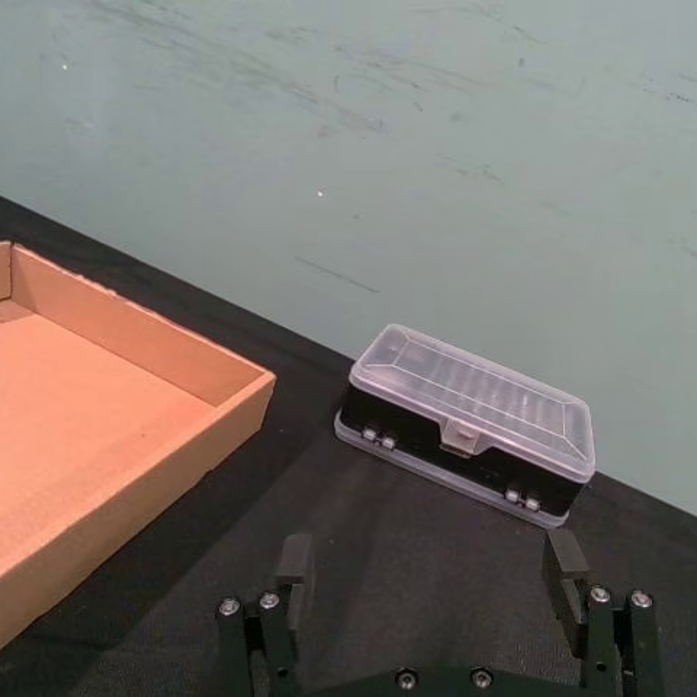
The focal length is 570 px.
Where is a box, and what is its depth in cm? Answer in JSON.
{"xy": [437, 410], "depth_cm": 34.3}
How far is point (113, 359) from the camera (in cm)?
35.7
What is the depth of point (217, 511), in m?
0.281
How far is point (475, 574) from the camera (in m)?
0.303
